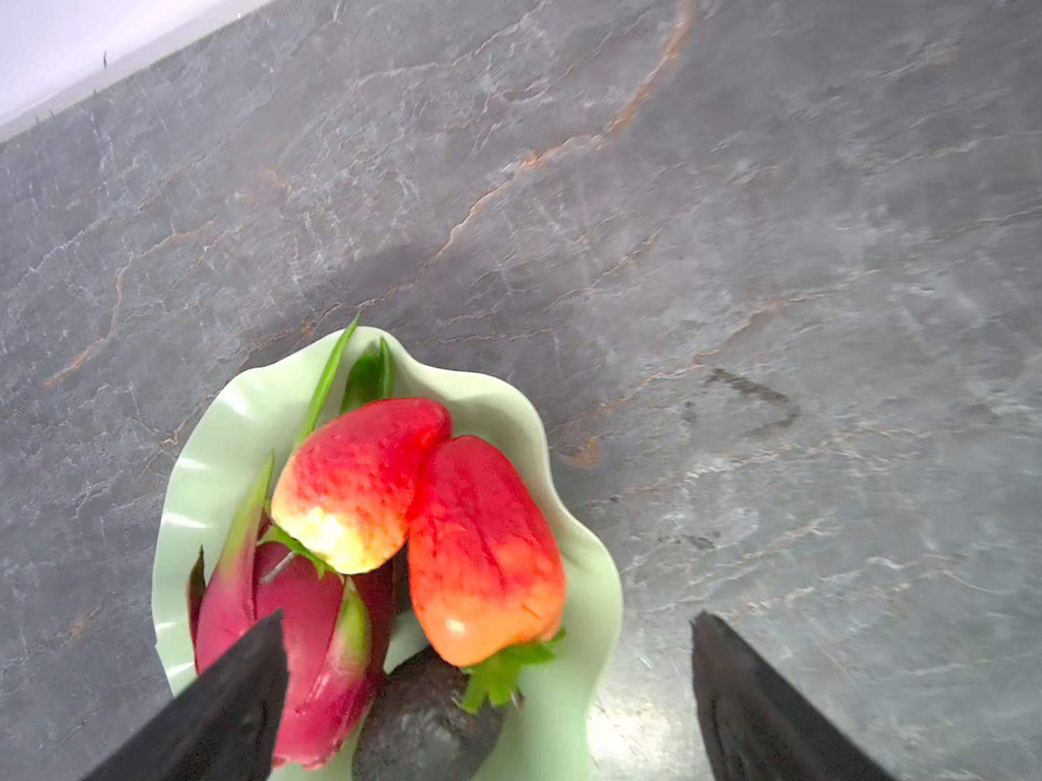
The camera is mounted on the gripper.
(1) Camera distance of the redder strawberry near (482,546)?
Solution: The redder strawberry near (482,546) sits 15.9 cm from the camera.
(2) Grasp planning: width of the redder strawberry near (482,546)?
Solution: For the redder strawberry near (482,546), the width is 5.1 cm.
